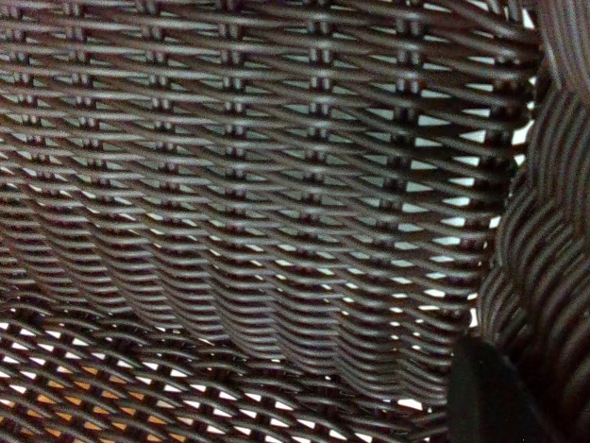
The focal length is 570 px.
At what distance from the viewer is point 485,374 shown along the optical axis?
0.106 m

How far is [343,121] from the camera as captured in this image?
6.39 inches

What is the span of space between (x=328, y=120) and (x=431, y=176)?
0.109 ft

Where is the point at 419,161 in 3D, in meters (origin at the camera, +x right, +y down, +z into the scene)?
(0.035, -0.017, 0.162)

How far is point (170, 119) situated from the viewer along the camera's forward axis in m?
0.177

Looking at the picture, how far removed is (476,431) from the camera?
3.57 inches

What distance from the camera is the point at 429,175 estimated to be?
0.163 m

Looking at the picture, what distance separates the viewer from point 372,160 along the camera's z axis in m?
0.165

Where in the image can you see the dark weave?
(254, 180)

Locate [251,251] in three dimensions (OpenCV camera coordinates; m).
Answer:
(-0.015, 0.010, 0.192)

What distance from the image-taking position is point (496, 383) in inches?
4.07

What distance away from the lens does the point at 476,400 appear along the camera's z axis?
98 mm
